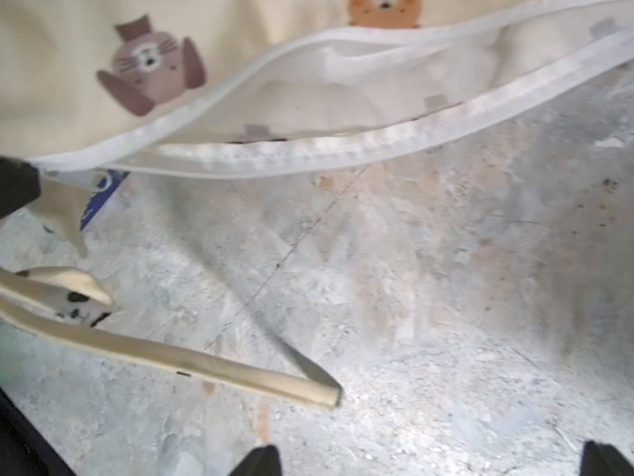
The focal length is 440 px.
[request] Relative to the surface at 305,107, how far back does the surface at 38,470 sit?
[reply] Approximately 12.5 cm.
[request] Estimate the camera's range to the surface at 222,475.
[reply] 26.2 cm or so.
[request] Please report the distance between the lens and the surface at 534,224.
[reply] Estimated at 18.2 cm.
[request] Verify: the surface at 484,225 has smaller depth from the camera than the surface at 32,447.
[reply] Yes
